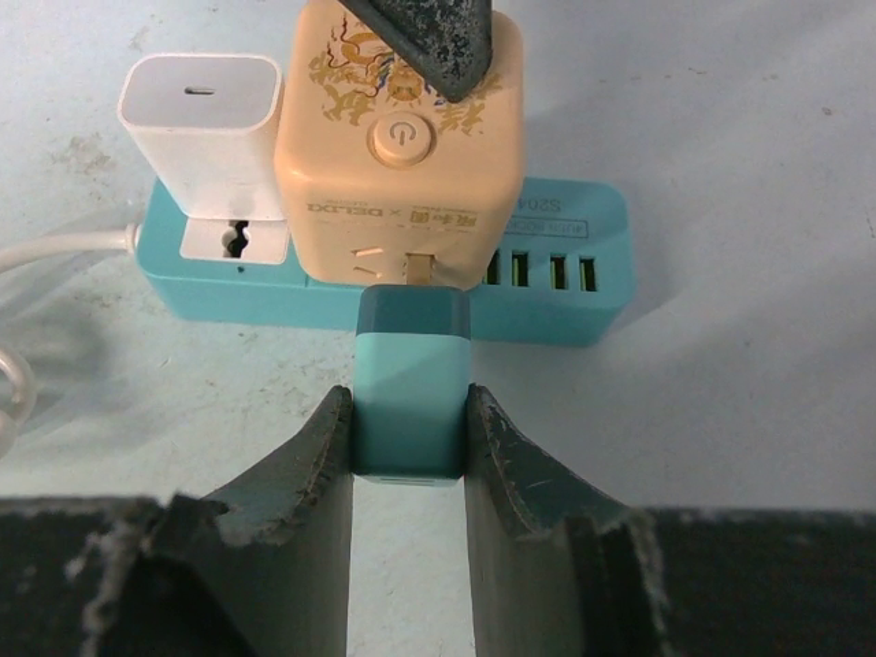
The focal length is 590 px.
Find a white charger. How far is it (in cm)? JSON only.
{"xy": [200, 99], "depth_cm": 15.2}
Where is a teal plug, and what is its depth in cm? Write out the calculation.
Location: (414, 329)
Endpoints: (405, 482), (417, 287)
Size in the image = sqrt((417 - 405)^2 + (482 - 287)^2) = 195 px
Physical size: about 4.3 cm
Distance from the camera = focal length * physical size / size in the image = 590 * 4.3 / 195 = 13.0 cm
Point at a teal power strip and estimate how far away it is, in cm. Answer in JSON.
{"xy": [550, 297], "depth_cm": 18.3}
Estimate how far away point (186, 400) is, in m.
0.197
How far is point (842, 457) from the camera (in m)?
0.197
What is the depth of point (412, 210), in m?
0.130
